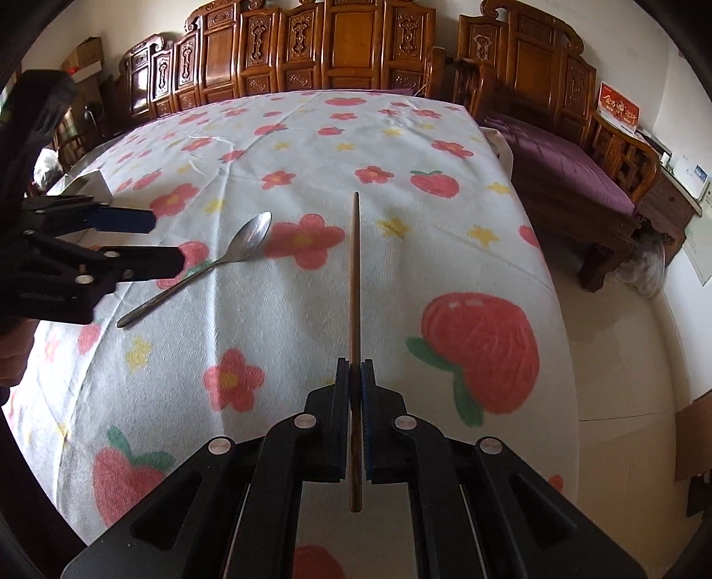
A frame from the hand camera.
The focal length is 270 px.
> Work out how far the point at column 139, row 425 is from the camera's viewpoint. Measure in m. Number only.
0.109
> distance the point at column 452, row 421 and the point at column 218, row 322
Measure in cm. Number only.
14.1
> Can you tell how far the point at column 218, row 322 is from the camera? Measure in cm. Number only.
15.0
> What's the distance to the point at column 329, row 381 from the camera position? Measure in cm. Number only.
13.1
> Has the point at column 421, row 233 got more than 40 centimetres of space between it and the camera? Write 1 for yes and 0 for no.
0
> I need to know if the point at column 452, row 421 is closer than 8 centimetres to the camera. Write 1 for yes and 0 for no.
0
